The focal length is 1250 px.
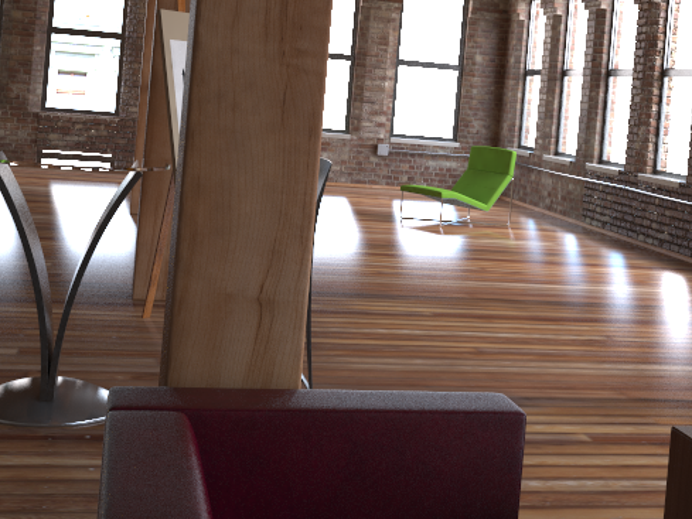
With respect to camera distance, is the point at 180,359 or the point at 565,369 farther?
the point at 565,369

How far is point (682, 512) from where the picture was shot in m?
2.78

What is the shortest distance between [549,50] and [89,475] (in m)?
11.8

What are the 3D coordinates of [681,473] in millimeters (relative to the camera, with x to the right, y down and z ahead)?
(743, 474, 2788)

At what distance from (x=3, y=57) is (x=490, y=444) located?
14.1 m

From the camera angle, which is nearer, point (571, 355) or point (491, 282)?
point (571, 355)

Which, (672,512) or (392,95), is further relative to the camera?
(392,95)

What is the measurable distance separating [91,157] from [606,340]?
327 centimetres

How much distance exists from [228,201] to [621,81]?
1091cm

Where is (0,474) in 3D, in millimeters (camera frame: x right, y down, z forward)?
(-1033, 638, 4045)

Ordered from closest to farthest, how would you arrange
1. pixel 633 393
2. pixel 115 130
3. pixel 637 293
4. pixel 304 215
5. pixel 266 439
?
pixel 266 439, pixel 304 215, pixel 633 393, pixel 637 293, pixel 115 130

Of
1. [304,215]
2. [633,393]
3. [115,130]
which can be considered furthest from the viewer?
[115,130]

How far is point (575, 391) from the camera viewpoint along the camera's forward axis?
18.4 feet

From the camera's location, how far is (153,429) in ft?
7.92

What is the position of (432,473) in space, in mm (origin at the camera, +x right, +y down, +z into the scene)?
(183, 443, 2683)

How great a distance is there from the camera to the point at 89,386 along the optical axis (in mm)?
4843

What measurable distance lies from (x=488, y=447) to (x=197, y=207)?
805 millimetres

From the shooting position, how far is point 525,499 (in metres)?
4.06

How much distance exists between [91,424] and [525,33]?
12550 millimetres

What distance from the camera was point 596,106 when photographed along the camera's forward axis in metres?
13.5

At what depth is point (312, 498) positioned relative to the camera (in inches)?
104

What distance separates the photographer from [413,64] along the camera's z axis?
54.9ft

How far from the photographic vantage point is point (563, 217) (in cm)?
1415
